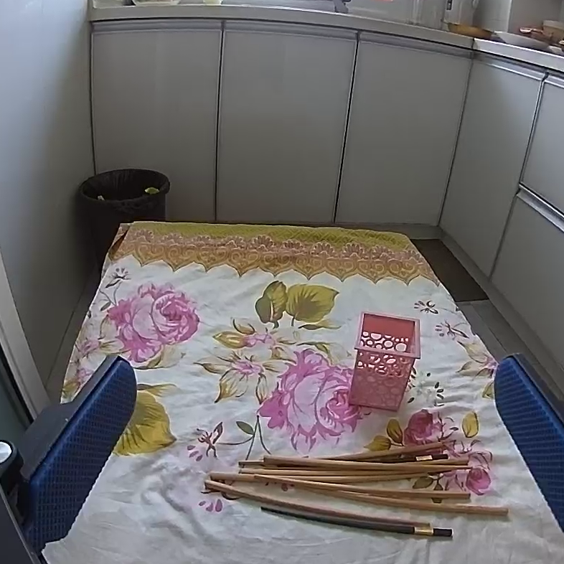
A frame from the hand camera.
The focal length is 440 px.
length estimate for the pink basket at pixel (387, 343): 5 inches
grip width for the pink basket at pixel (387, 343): 3 inches
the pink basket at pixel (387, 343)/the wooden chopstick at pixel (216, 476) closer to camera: the wooden chopstick
